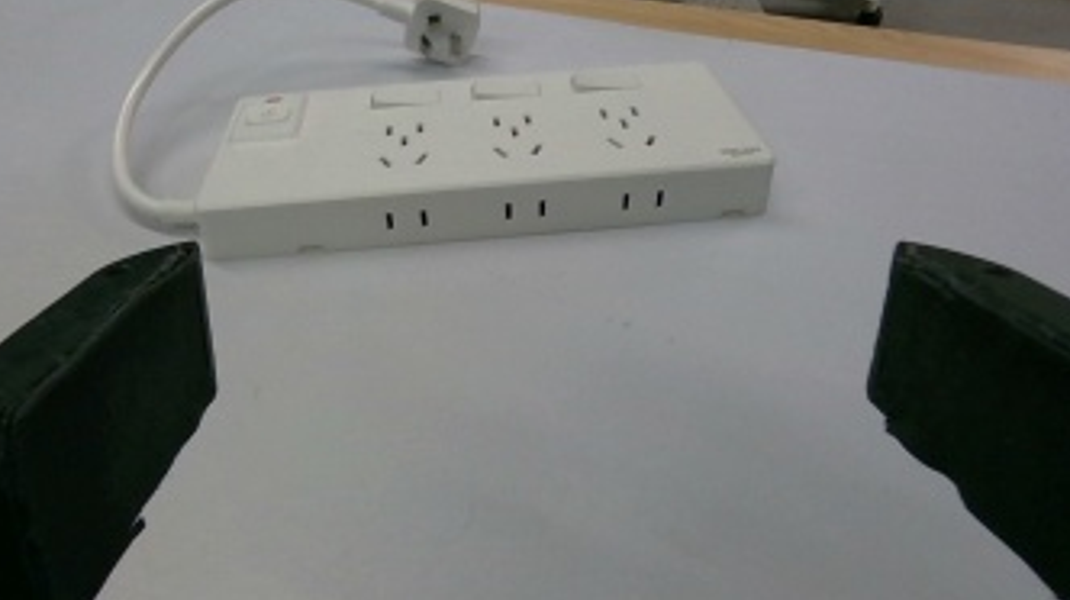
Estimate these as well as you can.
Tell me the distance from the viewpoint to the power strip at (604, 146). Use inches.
Maybe 10.5 in.
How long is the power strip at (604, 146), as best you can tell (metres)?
About 0.211 m.
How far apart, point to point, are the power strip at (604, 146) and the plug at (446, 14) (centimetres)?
14.2 cm
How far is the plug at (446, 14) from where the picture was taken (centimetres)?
Its depth is about 36.6 cm.
